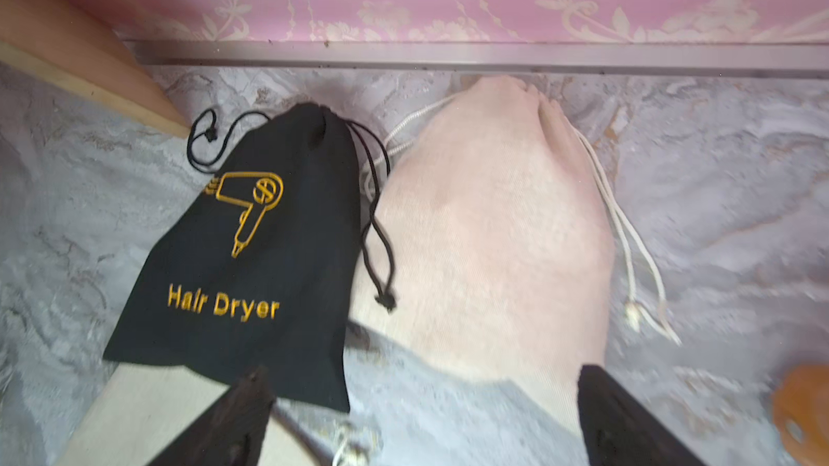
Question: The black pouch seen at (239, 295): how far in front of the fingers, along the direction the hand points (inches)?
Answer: 5.4 in forward.

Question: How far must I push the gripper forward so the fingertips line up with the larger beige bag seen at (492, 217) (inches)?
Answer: 5.5 in more.

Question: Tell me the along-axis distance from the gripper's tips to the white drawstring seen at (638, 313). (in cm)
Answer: I'd say 13.4 cm.

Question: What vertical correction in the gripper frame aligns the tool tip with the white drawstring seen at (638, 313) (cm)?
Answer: The up/down offset of the white drawstring seen at (638, 313) from the tool axis, in gripper coordinates, is 10.6 cm down.

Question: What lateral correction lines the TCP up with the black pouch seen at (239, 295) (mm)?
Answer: Probably 135 mm to the left.

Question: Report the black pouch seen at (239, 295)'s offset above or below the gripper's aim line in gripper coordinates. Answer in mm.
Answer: The TCP, moving up or down in the tool frame to center on the black pouch seen at (239, 295), needs to go 94 mm down.

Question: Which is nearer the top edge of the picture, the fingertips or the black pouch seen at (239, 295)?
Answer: The black pouch seen at (239, 295) is closer to the top edge than the fingertips.

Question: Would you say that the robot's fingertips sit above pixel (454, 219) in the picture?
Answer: No.

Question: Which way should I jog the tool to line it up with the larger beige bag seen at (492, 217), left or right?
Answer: Right, judging by the image.

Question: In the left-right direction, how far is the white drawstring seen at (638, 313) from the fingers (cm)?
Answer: Approximately 16.2 cm to the right.

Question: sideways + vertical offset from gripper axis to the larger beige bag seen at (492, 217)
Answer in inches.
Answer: Shift 1.9 in to the right and 1.3 in down.

